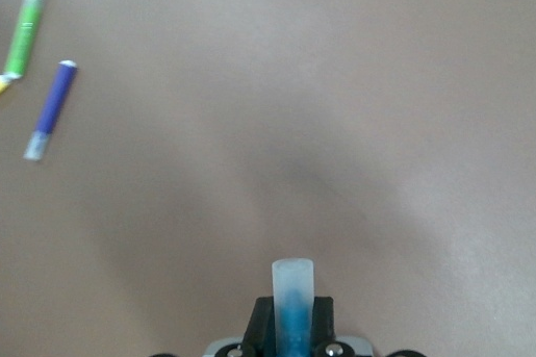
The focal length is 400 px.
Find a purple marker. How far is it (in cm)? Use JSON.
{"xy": [65, 74], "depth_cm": 50.5}
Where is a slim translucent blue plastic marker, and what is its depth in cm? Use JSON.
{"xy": [291, 274], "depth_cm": 15.0}
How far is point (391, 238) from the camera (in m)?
0.39
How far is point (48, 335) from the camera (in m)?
0.46
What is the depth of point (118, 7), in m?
0.52
